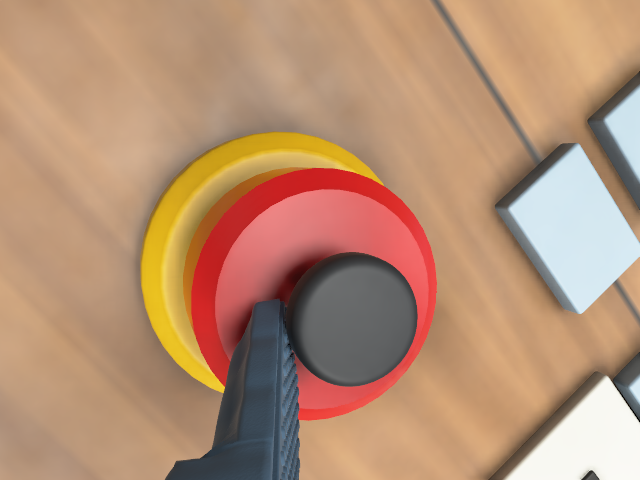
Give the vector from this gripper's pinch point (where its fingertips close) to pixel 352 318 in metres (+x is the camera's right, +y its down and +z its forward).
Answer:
(0.018, -0.012, -0.024)

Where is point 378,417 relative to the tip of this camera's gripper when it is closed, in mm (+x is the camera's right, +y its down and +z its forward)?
(38, 55, 107)

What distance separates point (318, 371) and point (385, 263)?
37 mm

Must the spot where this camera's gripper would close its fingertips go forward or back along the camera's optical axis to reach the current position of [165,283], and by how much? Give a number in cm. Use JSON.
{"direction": "forward", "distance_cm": 4.2}

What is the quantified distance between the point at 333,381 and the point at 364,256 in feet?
0.124

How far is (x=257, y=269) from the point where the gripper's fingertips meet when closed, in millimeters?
28

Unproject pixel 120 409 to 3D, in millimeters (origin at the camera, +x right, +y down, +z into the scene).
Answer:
(-88, 75, 270)

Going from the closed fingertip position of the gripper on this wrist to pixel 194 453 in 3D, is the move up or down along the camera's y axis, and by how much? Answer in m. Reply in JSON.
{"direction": "down", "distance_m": 0.064}

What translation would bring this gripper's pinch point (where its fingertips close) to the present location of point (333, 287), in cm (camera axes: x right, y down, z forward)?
(1.3, -2.1, -2.7)

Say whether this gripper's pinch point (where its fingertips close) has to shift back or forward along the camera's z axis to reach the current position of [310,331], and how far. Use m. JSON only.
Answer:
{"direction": "back", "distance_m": 0.027}

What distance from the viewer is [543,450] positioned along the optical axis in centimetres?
32.9

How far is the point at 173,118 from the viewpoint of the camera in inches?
10.29

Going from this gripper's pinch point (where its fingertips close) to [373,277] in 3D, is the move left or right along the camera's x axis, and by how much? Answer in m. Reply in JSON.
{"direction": "right", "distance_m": 0.024}

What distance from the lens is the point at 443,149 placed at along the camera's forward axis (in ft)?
0.986

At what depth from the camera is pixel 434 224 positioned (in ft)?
0.998

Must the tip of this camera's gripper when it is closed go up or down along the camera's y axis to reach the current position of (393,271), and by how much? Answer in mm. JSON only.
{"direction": "up", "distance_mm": 25}

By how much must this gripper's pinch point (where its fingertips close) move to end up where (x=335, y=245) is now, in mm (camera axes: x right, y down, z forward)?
(14, -33, 3)

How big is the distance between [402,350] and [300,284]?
0.121ft

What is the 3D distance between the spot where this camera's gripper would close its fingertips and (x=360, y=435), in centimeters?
12.7

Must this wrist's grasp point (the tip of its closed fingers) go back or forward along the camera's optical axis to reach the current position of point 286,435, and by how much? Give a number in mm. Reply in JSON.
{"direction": "back", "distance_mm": 53}
